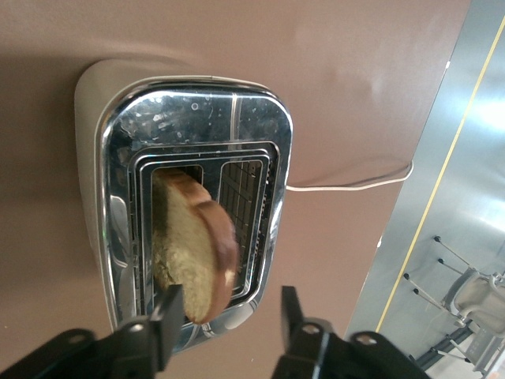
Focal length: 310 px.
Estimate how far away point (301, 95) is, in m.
0.469
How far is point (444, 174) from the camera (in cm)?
244.5
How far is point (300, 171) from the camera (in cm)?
53.7
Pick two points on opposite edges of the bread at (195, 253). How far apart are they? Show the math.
Real span ≈ 10.8 cm
Opposite edges: (195, 180), (195, 323)
Span in the image = 323 − 180 = 143 px
